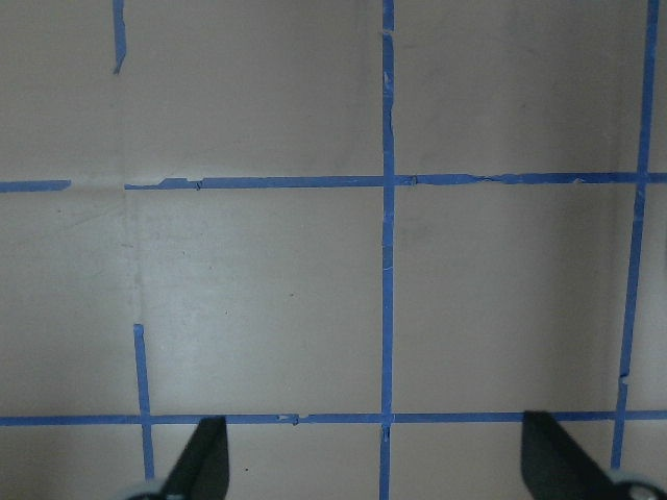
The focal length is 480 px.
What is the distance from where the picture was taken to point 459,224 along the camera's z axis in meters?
0.460

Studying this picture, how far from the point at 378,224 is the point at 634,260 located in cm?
25.0

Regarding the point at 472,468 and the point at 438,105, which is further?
the point at 472,468

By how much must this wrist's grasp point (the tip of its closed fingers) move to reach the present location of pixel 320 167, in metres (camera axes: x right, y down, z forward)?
(-0.029, -0.135, 0.292)

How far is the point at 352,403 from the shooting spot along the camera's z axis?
1.604 ft

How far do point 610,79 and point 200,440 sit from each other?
1.533 ft

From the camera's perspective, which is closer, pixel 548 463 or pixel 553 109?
pixel 548 463

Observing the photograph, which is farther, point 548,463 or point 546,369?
point 546,369

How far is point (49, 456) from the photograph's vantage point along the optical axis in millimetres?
500

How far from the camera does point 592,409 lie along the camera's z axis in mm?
489

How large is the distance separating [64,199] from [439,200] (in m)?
0.357

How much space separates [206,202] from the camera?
45.8cm

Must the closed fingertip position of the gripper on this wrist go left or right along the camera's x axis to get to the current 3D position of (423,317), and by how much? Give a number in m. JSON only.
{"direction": "right", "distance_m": 0.072}

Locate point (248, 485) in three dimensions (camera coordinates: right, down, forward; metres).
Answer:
(-0.095, 0.251, 0.504)

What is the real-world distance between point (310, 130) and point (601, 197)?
282 millimetres

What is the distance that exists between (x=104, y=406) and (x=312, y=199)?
0.301 metres

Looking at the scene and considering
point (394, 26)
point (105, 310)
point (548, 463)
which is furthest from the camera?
point (105, 310)

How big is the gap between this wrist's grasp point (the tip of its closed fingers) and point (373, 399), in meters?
0.343

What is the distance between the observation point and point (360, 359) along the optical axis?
0.482 meters

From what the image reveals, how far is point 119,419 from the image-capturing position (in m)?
0.493

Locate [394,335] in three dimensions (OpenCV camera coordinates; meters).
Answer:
(0.054, 0.088, 0.478)

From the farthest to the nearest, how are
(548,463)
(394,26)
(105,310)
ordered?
(105,310)
(394,26)
(548,463)

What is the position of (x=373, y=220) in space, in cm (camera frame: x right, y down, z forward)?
(3.3, -2.5, 46.0)

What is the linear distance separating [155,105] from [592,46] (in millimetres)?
401

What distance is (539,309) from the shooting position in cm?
47.3

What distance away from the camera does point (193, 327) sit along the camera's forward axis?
18.80 inches

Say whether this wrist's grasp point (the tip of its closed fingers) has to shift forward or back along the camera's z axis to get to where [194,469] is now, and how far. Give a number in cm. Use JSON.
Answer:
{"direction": "back", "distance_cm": 4.5}
